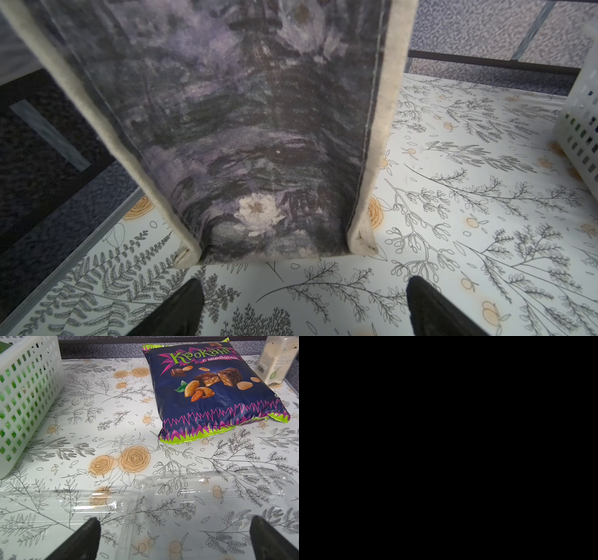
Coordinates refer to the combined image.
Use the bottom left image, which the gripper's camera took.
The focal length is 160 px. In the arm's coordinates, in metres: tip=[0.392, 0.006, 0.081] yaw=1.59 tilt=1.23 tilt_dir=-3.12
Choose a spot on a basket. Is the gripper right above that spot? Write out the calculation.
Basket: pixel (15, 392)
Going straight down, the gripper lands at: (174, 551)
Gap right in the picture ≈ -0.178 m
Gap up in the picture ≈ 0.125 m
Picture right, in the arm's axes = (cos(yaw), sin(yaw)) = (cos(1.59), sin(1.59)) = (-0.019, 1.000)
Picture up, in the arm's axes = (-sin(yaw), cos(yaw)) = (-1.000, -0.019)
Move = gap right · picture right + gap up · picture up = -0.178 · (-0.019, 1.000) + 0.125 · (-1.000, -0.019) = (-0.122, -0.180) m
New position = tip + move = (0.392, 0.006) + (-0.122, -0.180) = (0.270, -0.174) m
Length of the move = √((-0.122)² + (-0.180)²) = 0.217 m
Lined up (within 0.02 m)? 0.217 ≥ 0.02, so no
